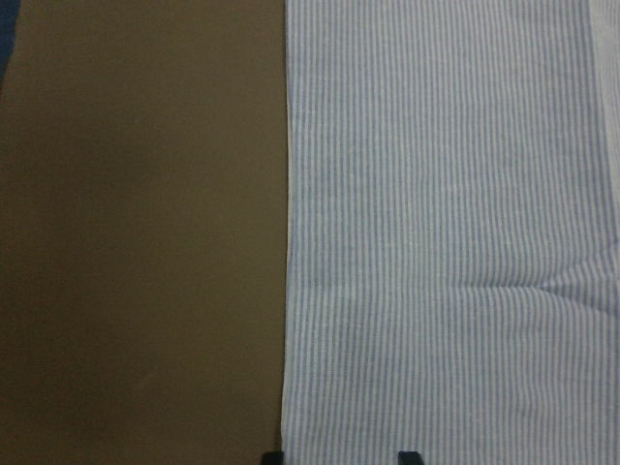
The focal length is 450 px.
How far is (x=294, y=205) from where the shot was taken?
0.178 meters

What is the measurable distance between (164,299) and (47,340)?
43 mm

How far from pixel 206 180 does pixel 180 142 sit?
0.019m

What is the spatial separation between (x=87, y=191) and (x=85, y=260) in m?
0.026

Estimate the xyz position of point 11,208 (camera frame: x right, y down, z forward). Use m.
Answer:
(-0.112, -0.010, 0.168)

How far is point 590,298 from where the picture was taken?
176 millimetres

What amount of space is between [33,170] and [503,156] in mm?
187

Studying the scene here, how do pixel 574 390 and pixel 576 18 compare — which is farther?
pixel 576 18

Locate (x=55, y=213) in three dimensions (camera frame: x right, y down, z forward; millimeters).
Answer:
(-96, -8, 169)

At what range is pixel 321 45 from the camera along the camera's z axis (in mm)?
190

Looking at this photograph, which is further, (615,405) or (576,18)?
(576,18)

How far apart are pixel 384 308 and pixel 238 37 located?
12.6 cm

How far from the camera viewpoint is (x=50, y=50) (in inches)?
7.09

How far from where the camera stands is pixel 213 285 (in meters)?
0.170

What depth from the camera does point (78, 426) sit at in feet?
0.516

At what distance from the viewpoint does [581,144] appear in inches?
7.46

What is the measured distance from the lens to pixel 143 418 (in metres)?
0.160

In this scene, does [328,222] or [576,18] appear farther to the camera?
[576,18]

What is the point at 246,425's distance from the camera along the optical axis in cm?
16.2

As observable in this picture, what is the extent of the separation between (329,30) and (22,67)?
0.410 ft

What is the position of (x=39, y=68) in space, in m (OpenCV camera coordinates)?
(-0.108, -0.067, 0.179)
